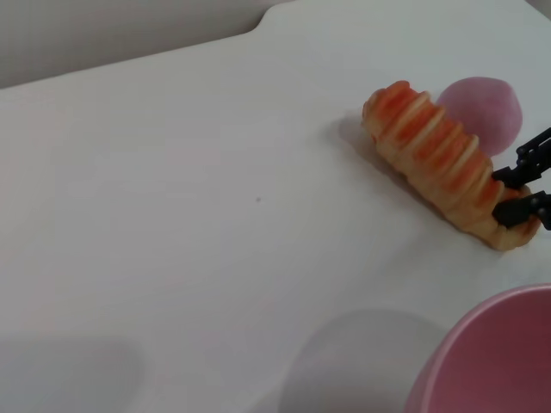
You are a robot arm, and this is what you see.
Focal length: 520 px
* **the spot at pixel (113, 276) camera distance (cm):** 25.9
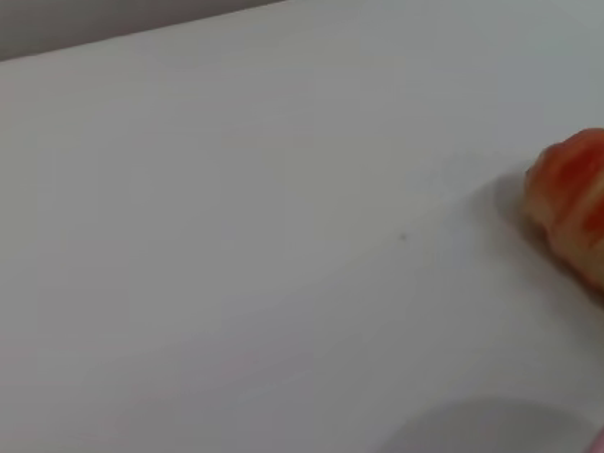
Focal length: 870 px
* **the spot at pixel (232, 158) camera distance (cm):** 33.7
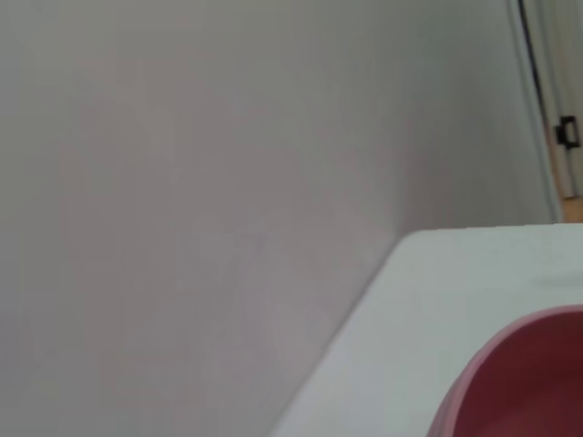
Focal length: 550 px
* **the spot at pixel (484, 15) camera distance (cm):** 101.8
